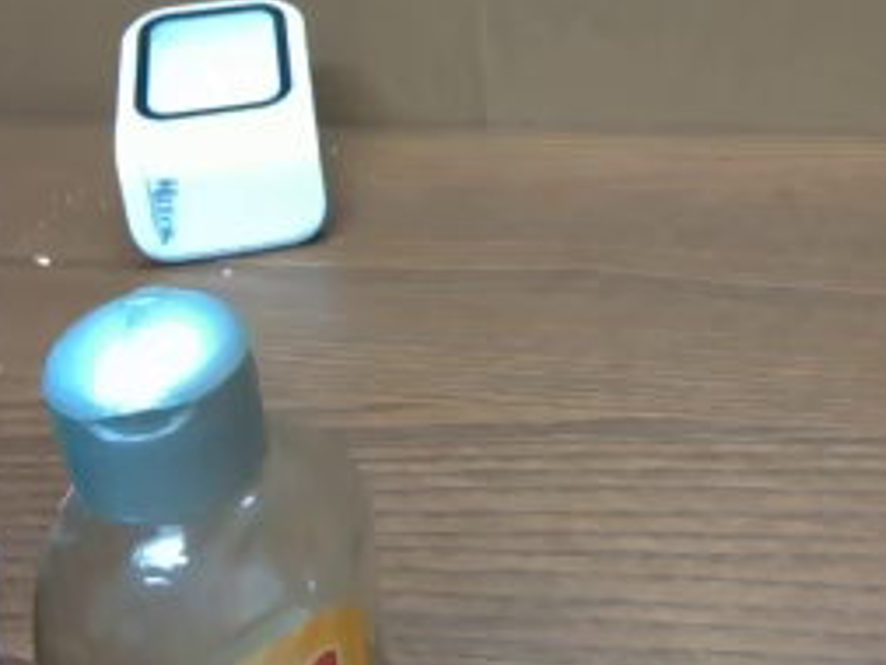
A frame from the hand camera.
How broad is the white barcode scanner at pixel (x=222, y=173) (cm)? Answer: 8.6 centimeters
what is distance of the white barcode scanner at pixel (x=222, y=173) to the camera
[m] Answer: 0.510 meters
